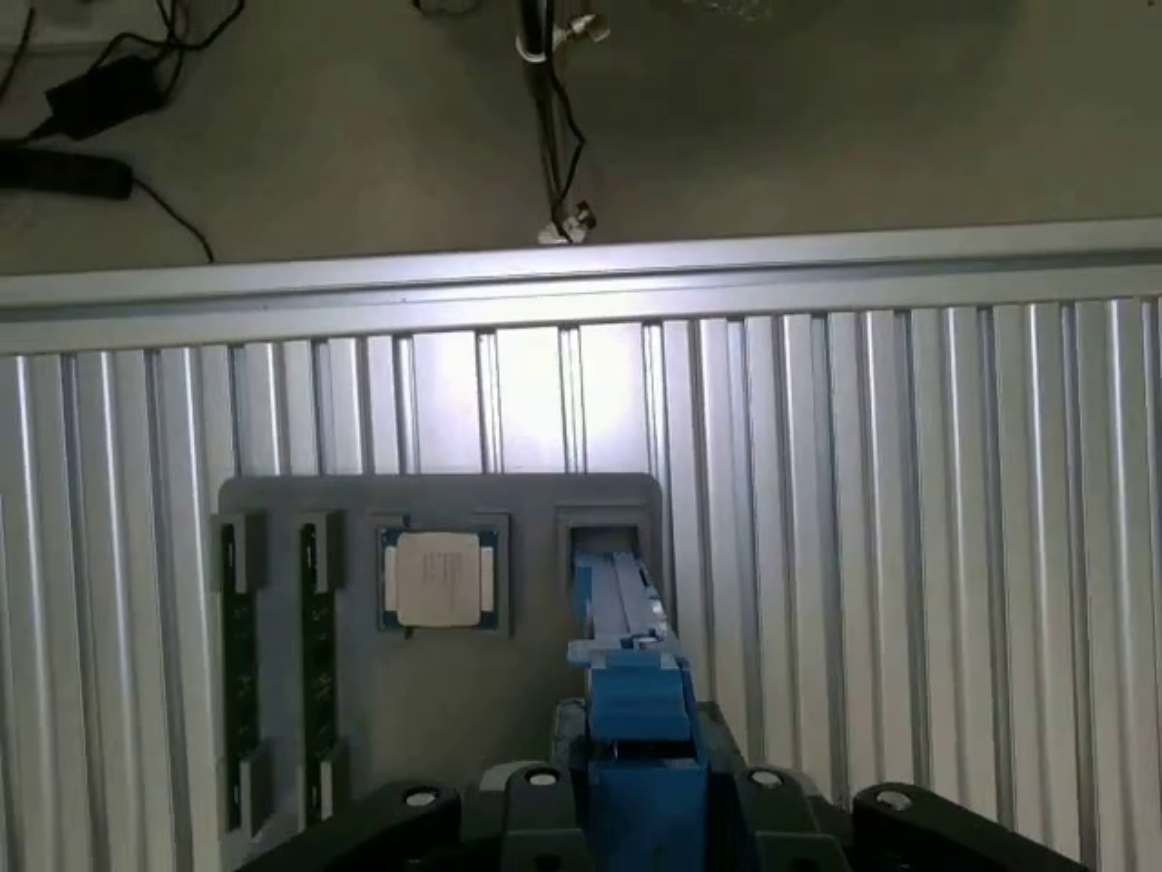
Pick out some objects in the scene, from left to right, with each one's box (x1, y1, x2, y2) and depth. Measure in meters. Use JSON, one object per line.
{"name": "black power adapter", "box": [45, 56, 165, 140], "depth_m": 1.159}
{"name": "gray plastic tray", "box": [220, 474, 670, 816], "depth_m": 0.331}

